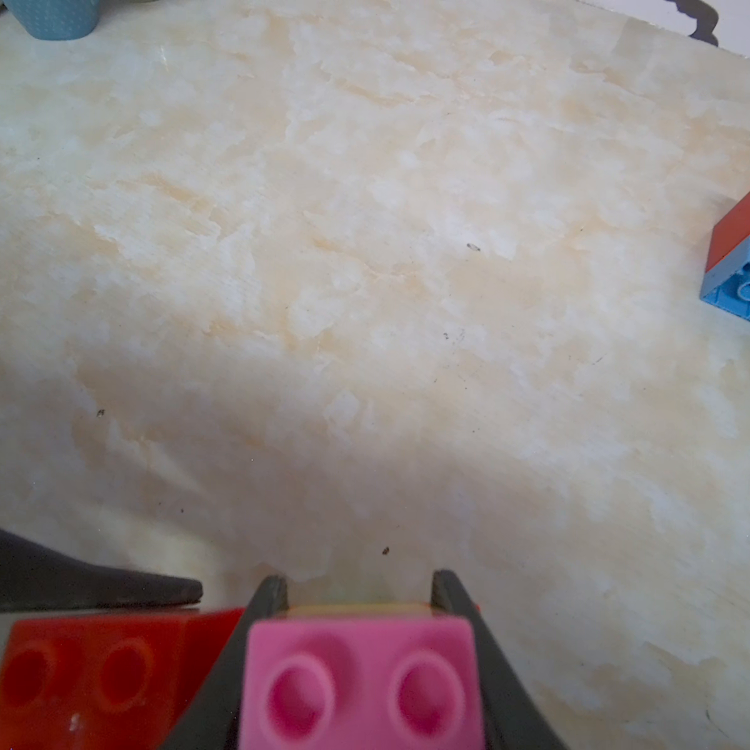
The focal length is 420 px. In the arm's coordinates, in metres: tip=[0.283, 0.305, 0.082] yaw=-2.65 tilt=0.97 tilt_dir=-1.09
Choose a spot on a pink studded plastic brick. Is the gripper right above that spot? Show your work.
Pink studded plastic brick: pixel (361, 683)
Spot straight below the gripper: (363, 600)
Offset right in the picture ≈ -0.001 m
Offset up in the picture ≈ -0.010 m
Picture right, in the arm's axes = (cos(yaw), sin(yaw)) = (cos(-2.65), sin(-2.65)) = (-0.882, -0.472)
Picture up, in the arm's axes = (-sin(yaw), cos(yaw)) = (0.472, -0.882)
Move = offset right × picture right + offset up × picture up = -0.001 × (-0.882, -0.472) + (-0.010) × (0.472, -0.882) = (-0.004, 0.009) m
Goal = tip + move = (0.283, 0.305) + (-0.004, 0.009) = (0.279, 0.314) m
Distance to move = √((-0.004)² + 0.009²) = 0.010 m
Lined up (within 0.02 m)? 0.010 < 0.02, so yes
